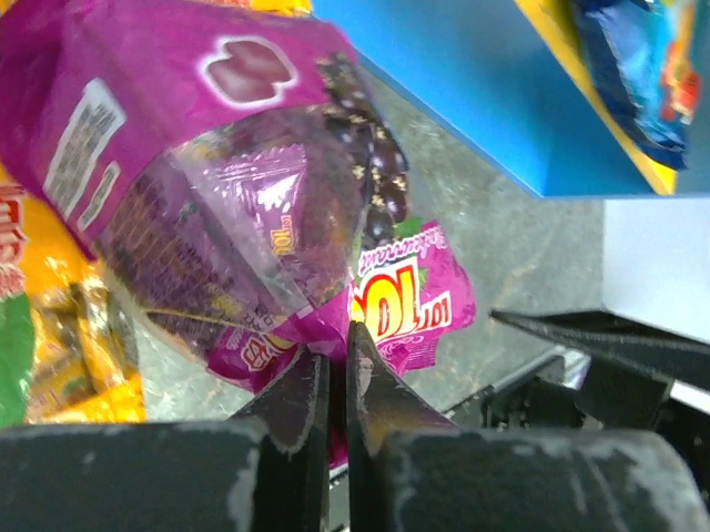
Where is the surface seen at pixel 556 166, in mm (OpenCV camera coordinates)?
(233, -115, 559)

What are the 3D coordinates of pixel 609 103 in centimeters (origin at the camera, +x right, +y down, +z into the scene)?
(16.8, -10.7, 31.7)

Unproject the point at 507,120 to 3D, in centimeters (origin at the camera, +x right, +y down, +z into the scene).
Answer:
(15.7, -15.1, 49.8)

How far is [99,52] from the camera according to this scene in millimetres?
113

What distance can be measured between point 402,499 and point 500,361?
0.553 meters

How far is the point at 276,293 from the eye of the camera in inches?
4.43

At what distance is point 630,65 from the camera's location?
0.914 ft

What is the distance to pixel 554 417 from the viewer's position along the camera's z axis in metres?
0.541

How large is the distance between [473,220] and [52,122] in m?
0.414

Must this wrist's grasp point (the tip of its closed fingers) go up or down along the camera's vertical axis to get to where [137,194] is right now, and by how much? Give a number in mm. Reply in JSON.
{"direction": "up", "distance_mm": 37}

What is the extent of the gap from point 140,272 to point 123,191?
21mm

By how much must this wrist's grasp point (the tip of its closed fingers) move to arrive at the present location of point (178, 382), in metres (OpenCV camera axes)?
(-0.100, 0.050, 0.131)

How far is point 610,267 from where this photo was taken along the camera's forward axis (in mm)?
776

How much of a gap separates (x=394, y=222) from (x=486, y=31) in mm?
376

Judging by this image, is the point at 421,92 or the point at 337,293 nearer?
the point at 337,293

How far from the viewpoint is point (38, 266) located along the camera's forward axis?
0.173m

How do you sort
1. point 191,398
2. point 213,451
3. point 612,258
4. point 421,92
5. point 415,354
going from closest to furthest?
point 213,451
point 415,354
point 191,398
point 421,92
point 612,258

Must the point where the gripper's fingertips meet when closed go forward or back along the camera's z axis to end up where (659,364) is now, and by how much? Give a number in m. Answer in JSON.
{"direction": "forward", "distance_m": 0.074}

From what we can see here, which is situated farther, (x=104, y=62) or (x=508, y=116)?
(x=508, y=116)

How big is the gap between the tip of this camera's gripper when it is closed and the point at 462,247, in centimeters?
34.7

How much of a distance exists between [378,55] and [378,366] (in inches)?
12.40

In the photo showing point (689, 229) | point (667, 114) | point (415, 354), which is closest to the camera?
point (415, 354)

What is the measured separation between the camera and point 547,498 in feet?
0.100

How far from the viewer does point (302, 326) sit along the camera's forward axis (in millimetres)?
113

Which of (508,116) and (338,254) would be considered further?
(508,116)

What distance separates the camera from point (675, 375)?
219mm

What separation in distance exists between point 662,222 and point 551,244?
9.17 inches
